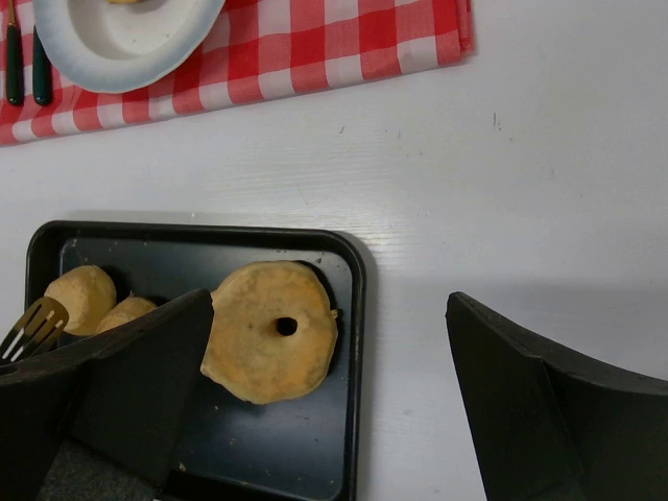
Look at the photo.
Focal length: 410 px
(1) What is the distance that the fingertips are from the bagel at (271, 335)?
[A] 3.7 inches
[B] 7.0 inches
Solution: [B] 7.0 inches
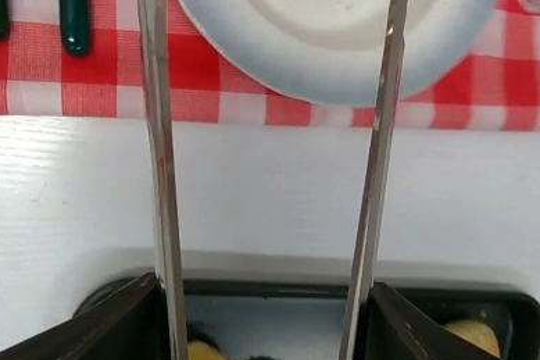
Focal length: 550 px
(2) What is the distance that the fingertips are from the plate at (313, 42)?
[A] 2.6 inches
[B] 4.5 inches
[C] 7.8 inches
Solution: [C] 7.8 inches
